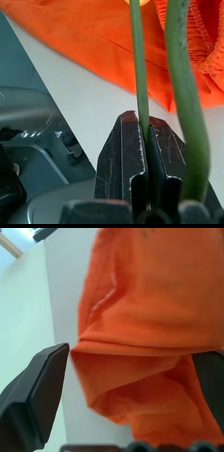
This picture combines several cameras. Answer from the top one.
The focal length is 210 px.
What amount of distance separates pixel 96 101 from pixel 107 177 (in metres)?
0.16

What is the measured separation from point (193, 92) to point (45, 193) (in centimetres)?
28.8

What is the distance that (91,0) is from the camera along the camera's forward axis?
0.24 m

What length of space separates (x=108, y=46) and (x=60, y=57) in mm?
61

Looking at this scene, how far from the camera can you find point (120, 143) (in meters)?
0.07

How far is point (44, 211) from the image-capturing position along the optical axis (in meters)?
0.27

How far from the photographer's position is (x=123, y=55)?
20.9 cm

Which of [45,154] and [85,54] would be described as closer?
[85,54]

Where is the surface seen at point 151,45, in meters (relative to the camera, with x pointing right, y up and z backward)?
(0.040, 0.067, -0.206)

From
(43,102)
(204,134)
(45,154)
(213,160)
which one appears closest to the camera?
(204,134)

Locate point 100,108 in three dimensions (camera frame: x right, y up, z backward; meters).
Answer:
(-0.011, 0.004, -0.211)

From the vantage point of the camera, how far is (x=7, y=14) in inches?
9.97

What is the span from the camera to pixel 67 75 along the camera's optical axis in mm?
231

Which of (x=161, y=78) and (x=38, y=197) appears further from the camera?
(x=38, y=197)

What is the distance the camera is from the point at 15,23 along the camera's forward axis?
10.04 inches

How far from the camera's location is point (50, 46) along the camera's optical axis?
0.811 ft

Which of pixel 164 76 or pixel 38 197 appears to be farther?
pixel 38 197

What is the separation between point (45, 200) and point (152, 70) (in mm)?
220

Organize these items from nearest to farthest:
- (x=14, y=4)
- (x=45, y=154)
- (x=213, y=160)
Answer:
1. (x=213, y=160)
2. (x=14, y=4)
3. (x=45, y=154)

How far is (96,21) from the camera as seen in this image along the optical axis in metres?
0.23

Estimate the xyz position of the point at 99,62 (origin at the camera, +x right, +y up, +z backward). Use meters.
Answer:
(-0.012, 0.050, -0.211)

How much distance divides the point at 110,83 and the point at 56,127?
1.076 ft

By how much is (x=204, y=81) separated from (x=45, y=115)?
1.176 feet
